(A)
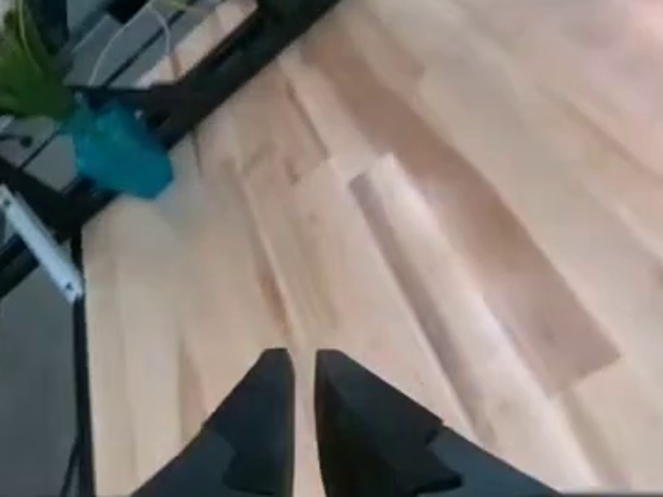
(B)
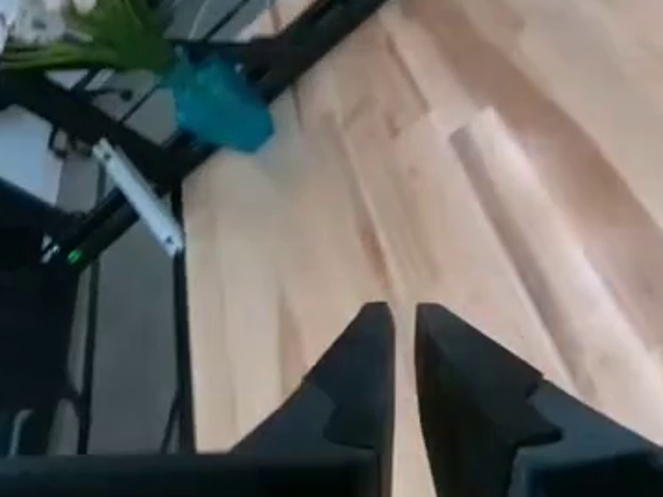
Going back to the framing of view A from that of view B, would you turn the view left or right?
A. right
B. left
A.

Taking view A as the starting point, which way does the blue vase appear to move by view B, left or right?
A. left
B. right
B.

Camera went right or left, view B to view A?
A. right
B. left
A.

